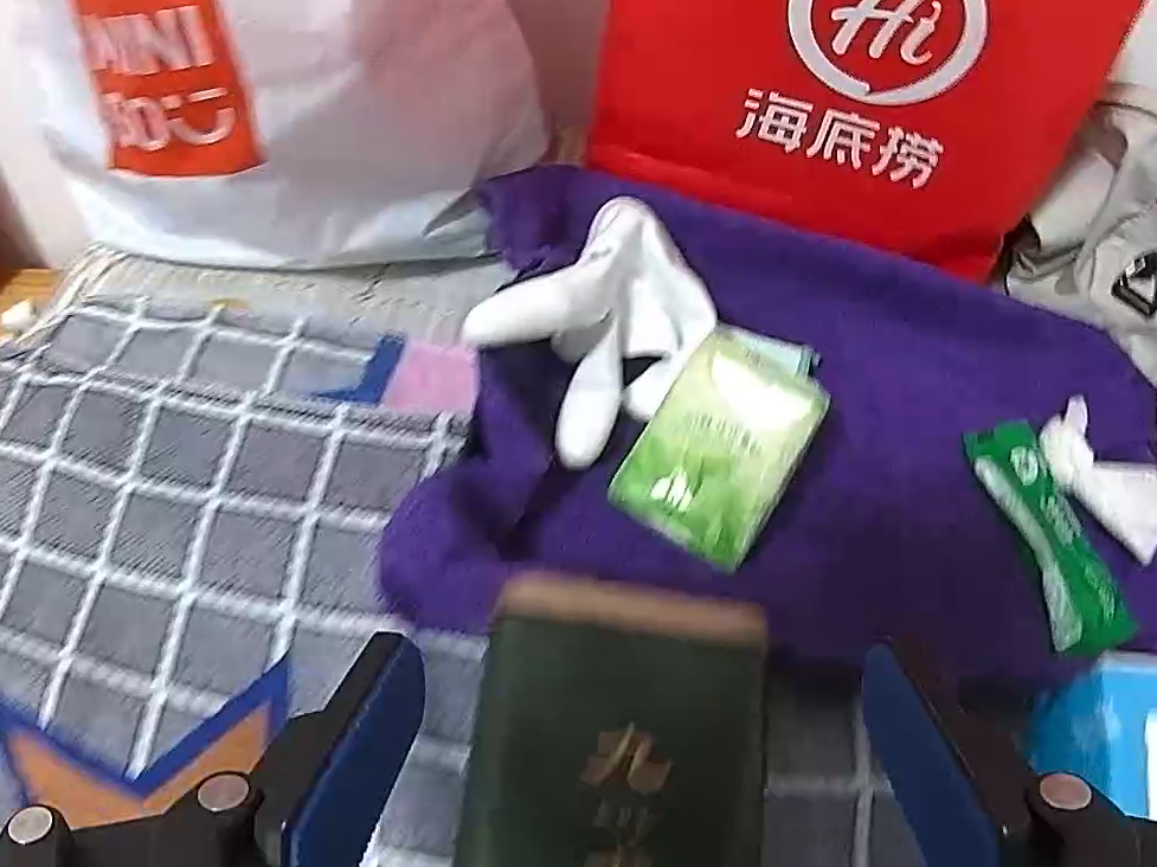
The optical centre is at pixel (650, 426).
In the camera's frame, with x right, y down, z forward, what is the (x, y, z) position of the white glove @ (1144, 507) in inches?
(9.7, 1.0, 11.6)
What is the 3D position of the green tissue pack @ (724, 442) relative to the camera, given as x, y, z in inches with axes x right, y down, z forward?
(1.1, -0.2, 10.3)
